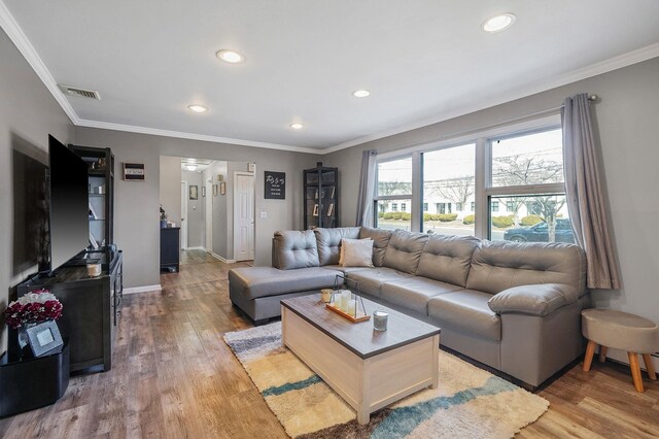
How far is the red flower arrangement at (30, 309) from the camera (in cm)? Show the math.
Endpoints: (5, 316), (62, 304)
Real span ≈ 35.1 cm
Span in the image = √((62 − 5)² + (316 − 304)²) = 58 px
Focal length ≈ 310 px
Depth = focal length × real span ÷ span in the image = 310 × 35.1 ÷ 58 = 187.6 cm
